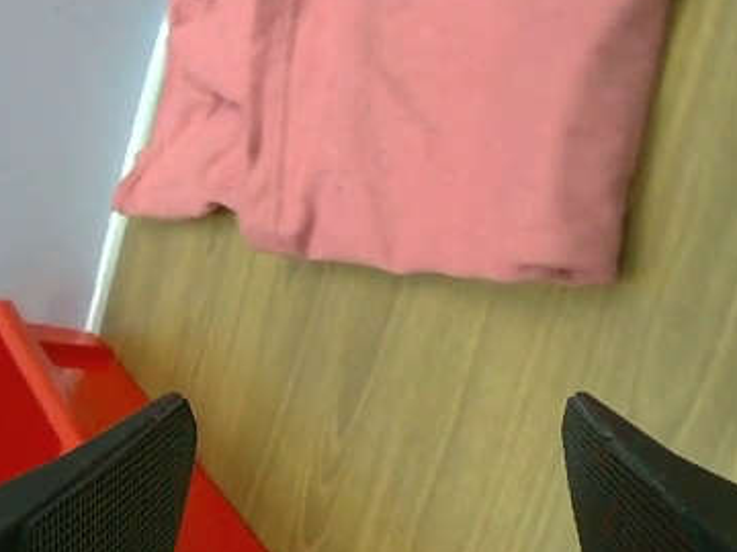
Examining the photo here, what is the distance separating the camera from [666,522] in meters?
0.089

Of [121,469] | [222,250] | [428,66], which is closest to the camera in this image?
[121,469]

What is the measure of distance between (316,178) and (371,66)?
0.055 meters

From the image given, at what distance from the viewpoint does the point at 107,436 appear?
121 millimetres

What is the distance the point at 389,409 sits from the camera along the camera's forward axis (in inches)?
13.67

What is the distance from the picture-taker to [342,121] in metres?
0.354

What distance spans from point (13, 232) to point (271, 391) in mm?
294

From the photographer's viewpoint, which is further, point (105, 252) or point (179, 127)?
point (105, 252)

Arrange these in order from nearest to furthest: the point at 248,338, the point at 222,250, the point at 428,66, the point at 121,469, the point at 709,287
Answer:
the point at 121,469 < the point at 709,287 < the point at 428,66 < the point at 248,338 < the point at 222,250

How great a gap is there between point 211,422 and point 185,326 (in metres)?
0.072

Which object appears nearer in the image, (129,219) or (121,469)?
(121,469)

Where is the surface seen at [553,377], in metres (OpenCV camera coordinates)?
(0.066, 0.036, 0.282)

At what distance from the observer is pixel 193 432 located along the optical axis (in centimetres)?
15.2

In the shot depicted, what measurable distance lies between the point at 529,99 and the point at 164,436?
0.650 feet

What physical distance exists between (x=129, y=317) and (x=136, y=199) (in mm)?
92

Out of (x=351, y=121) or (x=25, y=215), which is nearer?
(x=351, y=121)

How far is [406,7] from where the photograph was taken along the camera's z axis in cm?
34.4

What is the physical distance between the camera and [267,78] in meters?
0.394

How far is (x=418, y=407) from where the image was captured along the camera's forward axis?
0.333 metres

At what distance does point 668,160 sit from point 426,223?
0.098m

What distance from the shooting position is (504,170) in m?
0.285

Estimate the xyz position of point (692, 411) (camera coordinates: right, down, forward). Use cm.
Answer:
(9.9, 4.2, 23.9)

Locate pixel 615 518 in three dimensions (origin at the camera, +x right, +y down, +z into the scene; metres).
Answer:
(0.036, 0.035, 0.113)
